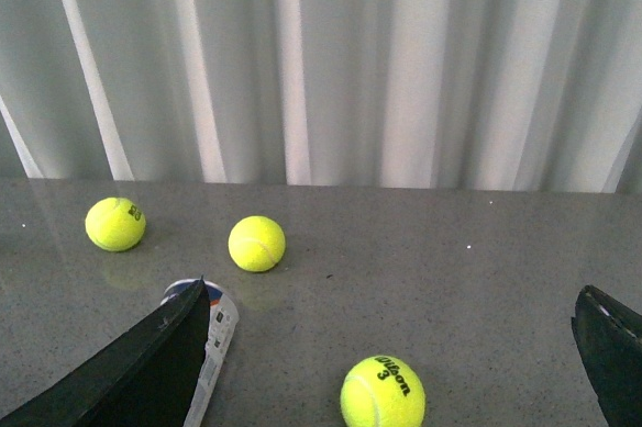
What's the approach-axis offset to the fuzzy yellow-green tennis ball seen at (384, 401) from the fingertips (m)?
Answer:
0.130 m.
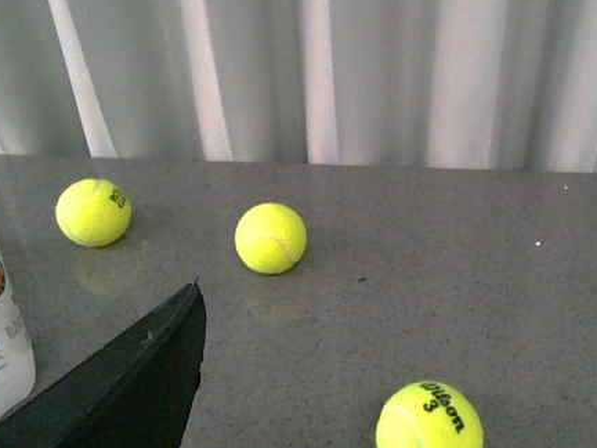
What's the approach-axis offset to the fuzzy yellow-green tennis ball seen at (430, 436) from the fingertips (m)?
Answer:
0.129 m.
